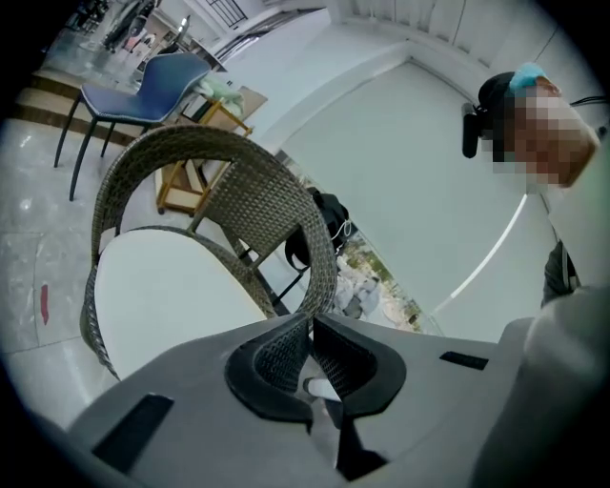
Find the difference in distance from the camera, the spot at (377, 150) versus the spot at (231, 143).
Roughly 55.4 cm
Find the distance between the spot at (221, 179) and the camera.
Roughly 33.8 cm
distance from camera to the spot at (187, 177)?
Roughly 91.4 cm
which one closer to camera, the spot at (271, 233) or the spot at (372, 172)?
The spot at (271, 233)
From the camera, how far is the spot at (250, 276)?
Roughly 43.8 cm
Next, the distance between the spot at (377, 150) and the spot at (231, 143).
Roughly 96.2 cm
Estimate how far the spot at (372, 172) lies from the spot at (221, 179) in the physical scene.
Roughly 90.5 cm
